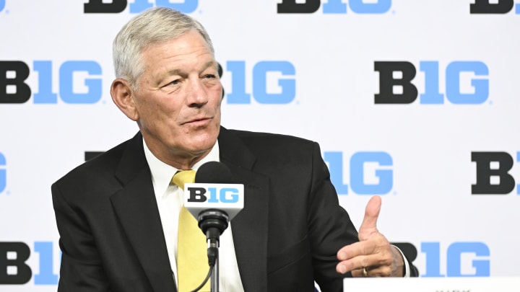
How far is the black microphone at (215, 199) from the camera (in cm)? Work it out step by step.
Opposite edges: (234, 176), (197, 224)
Real size across the line of sight ≈ 9.2 cm
Apparent size = √((234 - 197)² + (224 - 176)²) = 61 px
Focal length ≈ 2980 px
Depth = focal length · real size / apparent size = 2980 · 9.2 / 61 = 449.4 cm
